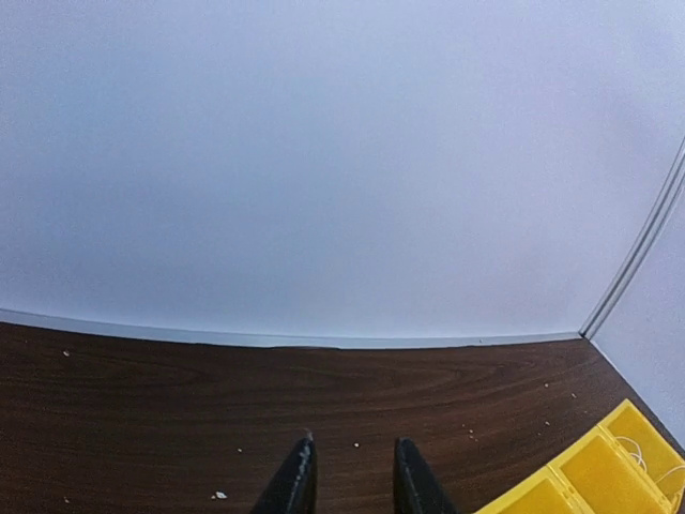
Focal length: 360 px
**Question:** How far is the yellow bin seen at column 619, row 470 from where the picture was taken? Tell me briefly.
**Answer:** 0.271 meters or so.

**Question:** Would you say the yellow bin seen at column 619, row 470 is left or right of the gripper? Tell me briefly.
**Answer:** Right.

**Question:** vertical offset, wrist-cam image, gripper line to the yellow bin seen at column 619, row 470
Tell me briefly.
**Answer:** I'd say 0.224 meters down.

